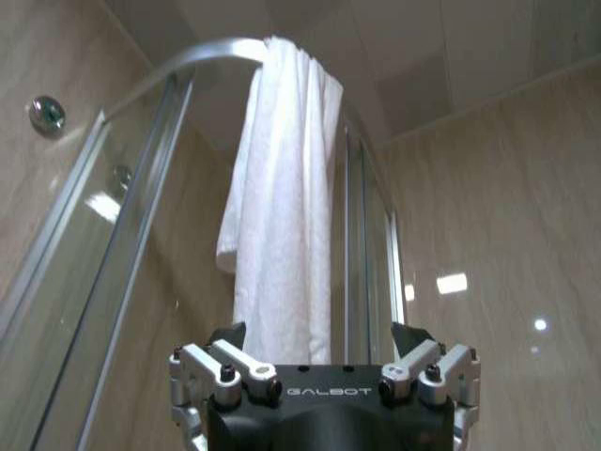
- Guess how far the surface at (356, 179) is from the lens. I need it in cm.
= 102.6
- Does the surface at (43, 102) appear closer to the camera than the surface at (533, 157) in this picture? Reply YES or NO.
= YES
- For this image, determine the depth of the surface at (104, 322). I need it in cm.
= 61.7
